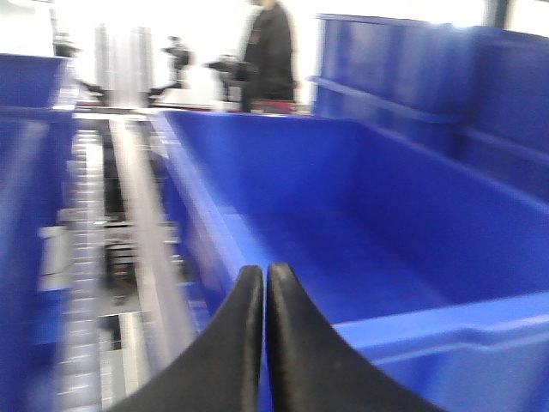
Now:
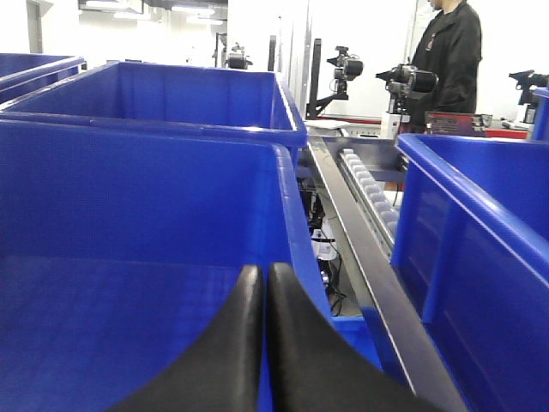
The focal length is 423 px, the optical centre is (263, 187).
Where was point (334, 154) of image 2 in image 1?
[144, 136]
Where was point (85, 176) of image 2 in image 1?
out of view
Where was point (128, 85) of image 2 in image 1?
out of view
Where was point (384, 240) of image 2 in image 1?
hidden
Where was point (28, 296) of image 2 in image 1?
out of view
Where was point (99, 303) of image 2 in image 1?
out of view
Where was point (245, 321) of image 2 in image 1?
on the gripper
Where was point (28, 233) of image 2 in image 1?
out of view
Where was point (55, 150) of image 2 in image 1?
out of view
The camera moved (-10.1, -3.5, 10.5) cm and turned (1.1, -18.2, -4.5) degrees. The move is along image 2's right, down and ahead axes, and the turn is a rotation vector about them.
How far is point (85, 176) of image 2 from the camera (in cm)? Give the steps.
In image 1: out of view, so can't triangulate
Estimated depth ≈ 45.6 cm
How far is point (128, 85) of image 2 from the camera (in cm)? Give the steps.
In image 1: out of view, so can't triangulate
Estimated depth ≈ 89.2 cm
